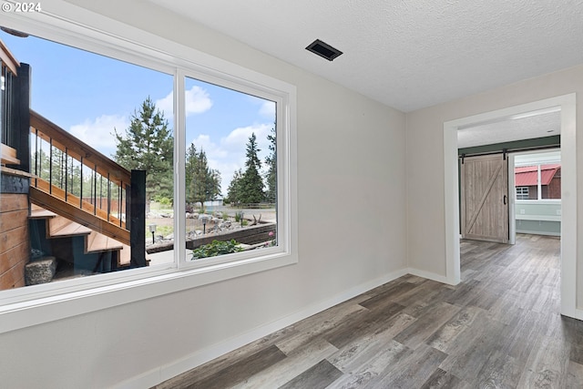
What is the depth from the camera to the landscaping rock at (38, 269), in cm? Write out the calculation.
Edges: (24, 271), (56, 271)
Real span across the line of sight: about 17.7 cm
Span in pixels = 56 - 24 = 32 px
Focal length: about 240 px
Depth = focal length * real span / span in pixels = 240 * 17.7 / 32 = 132.8 cm
